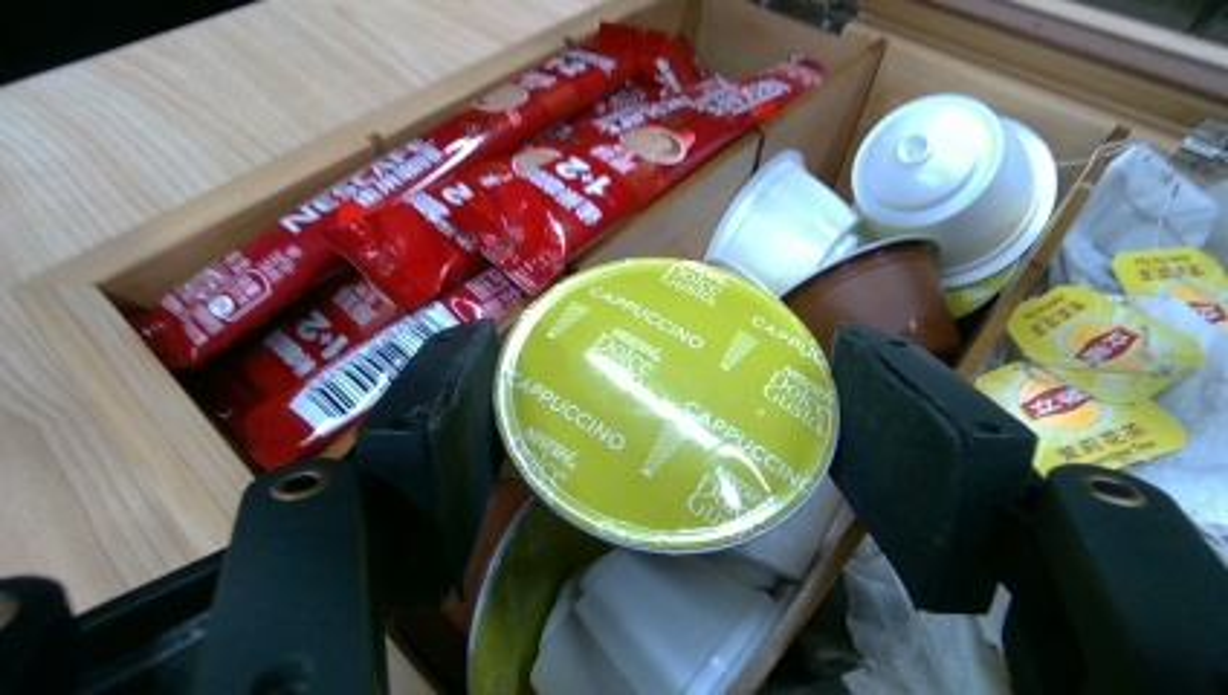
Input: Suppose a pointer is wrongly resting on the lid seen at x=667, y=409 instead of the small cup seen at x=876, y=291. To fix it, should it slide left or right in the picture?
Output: right
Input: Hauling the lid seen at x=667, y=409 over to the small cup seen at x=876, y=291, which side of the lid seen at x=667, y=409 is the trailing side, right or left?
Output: left
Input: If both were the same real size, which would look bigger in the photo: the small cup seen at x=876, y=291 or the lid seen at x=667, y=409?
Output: the lid
